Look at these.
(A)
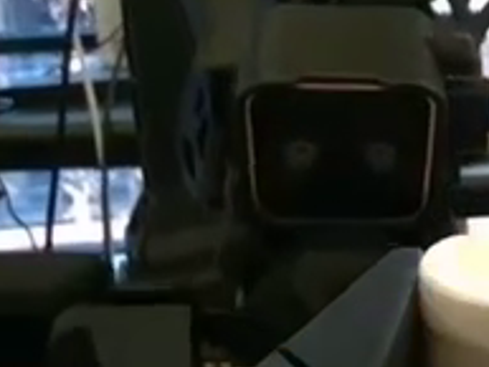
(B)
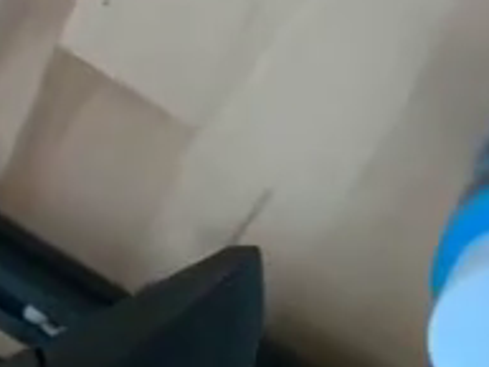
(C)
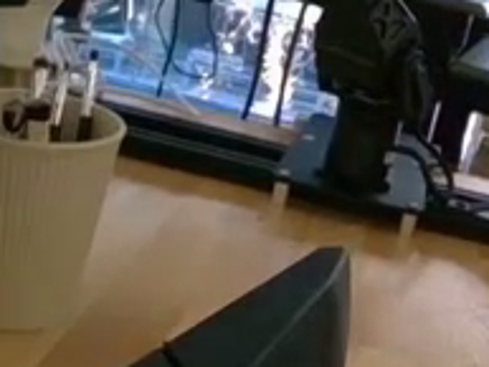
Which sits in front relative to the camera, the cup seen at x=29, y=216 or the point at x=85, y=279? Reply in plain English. the cup seen at x=29, y=216
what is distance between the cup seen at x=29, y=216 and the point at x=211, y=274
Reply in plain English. 0.150 meters or so.
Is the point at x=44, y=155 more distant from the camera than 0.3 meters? yep
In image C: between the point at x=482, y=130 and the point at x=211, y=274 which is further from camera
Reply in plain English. I think the point at x=482, y=130.
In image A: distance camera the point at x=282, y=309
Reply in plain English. Depth: 0.200 meters.
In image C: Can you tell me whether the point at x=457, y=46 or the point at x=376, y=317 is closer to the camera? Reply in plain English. Should be the point at x=376, y=317.
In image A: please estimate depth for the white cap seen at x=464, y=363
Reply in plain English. The depth is 0.082 meters.
